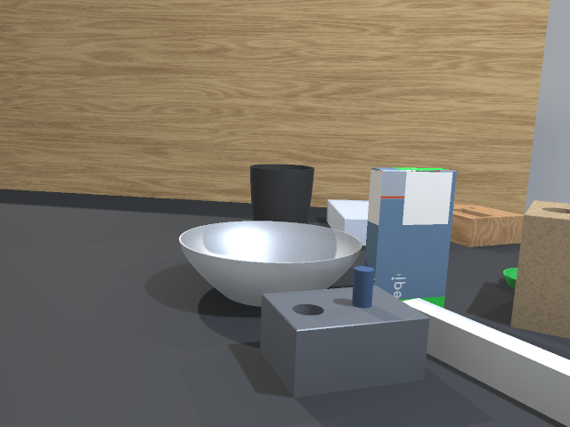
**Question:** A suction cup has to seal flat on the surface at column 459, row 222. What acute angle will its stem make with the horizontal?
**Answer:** 0°

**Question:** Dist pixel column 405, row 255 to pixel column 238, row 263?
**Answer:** 11.3 cm

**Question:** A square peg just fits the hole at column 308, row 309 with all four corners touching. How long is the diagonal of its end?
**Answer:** 1.6 cm

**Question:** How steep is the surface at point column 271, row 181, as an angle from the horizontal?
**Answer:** 87°

